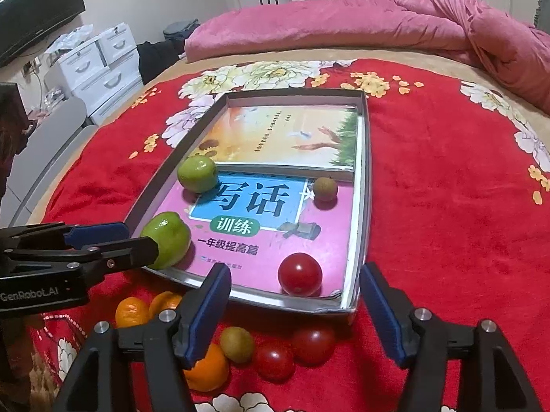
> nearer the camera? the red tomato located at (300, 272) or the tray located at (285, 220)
the red tomato
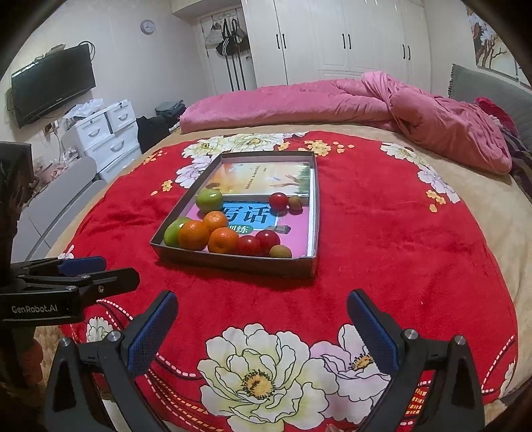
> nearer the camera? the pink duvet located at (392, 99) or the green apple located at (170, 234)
the green apple
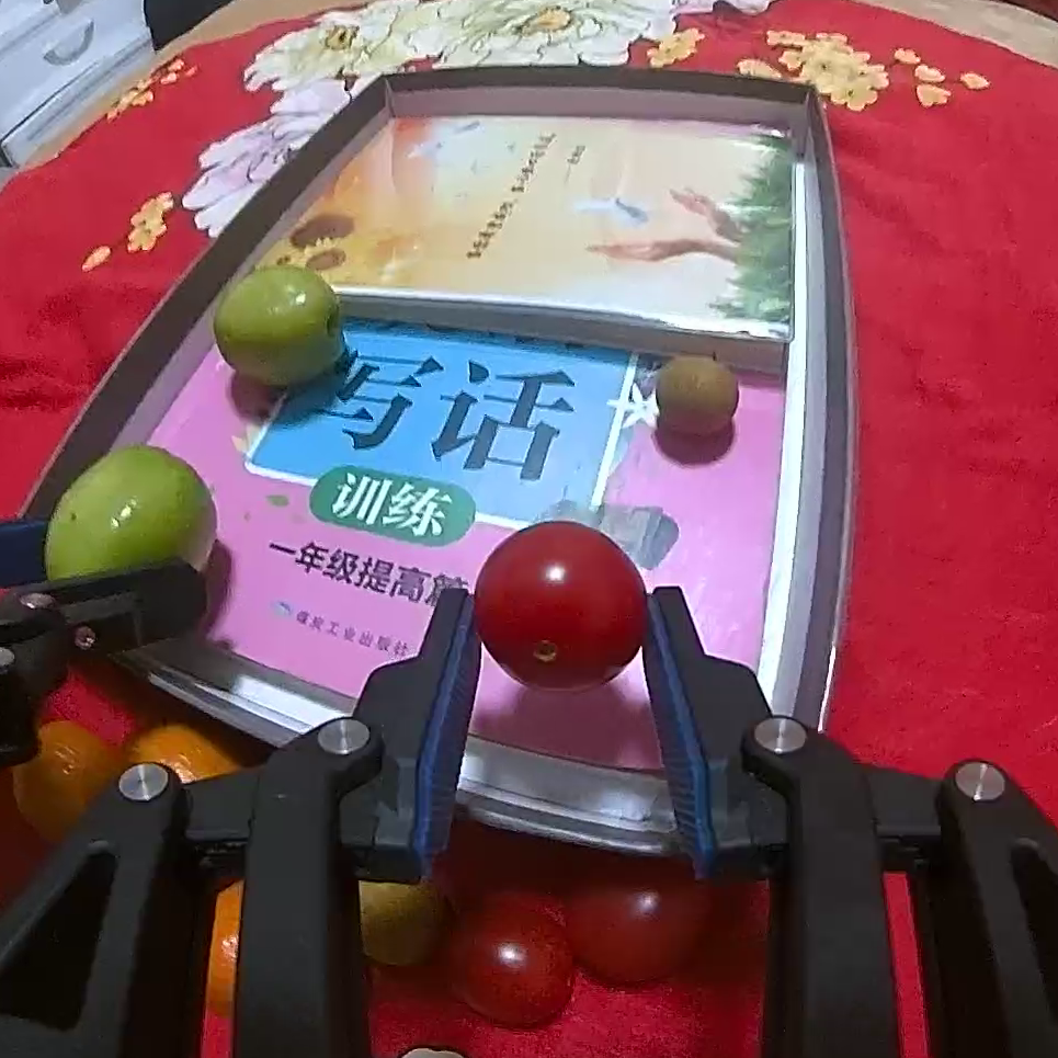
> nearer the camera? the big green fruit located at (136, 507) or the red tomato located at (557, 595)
the red tomato
